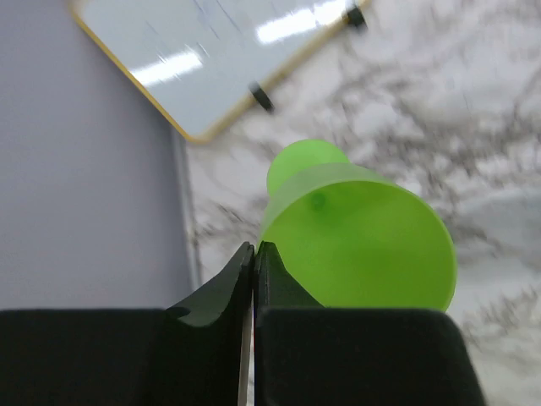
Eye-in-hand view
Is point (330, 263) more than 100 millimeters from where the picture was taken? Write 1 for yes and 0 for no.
1

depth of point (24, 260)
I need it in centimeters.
28.1

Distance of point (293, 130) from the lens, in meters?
0.434

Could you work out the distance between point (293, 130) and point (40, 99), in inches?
11.0

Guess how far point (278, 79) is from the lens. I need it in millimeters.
443

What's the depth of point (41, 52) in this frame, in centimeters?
33.1

